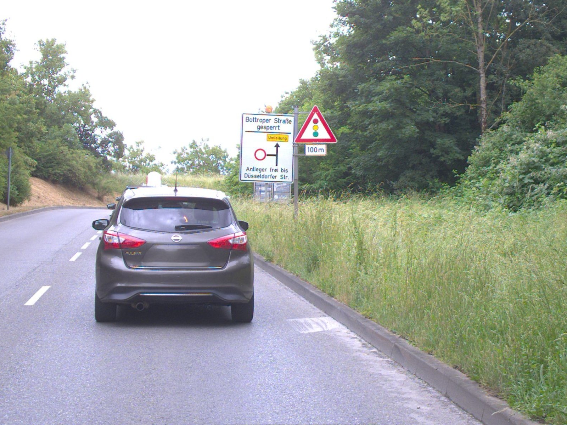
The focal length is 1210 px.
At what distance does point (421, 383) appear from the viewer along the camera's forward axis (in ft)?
31.9

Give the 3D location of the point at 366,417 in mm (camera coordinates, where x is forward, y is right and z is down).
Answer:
(8273, 569, 1387)

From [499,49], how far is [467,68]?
3613 mm

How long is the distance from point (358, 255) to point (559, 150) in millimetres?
13995

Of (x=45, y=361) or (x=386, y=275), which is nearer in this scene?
(x=45, y=361)

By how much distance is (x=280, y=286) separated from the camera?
1900 centimetres

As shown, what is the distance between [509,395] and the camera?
7958 millimetres

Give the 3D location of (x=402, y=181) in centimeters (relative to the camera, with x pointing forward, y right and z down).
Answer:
(4318, 425, -110)

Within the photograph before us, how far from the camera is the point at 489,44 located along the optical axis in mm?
40761

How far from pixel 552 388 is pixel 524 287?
1.63 m

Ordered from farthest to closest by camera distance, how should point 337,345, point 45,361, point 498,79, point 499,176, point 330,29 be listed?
point 330,29 → point 498,79 → point 499,176 → point 337,345 → point 45,361

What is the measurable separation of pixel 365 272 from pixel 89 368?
5058mm

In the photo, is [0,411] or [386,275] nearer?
[0,411]

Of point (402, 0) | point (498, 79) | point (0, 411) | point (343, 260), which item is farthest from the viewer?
point (402, 0)

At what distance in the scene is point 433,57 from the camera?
1750 inches

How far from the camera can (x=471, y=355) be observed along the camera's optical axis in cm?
933

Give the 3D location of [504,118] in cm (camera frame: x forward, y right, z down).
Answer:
(4295, 781, -329)

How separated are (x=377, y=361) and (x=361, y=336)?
165cm

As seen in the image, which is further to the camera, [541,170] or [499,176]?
[499,176]

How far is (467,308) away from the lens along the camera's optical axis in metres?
10.3

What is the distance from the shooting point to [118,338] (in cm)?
1237

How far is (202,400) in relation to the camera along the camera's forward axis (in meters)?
8.83

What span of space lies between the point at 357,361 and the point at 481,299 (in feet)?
5.31
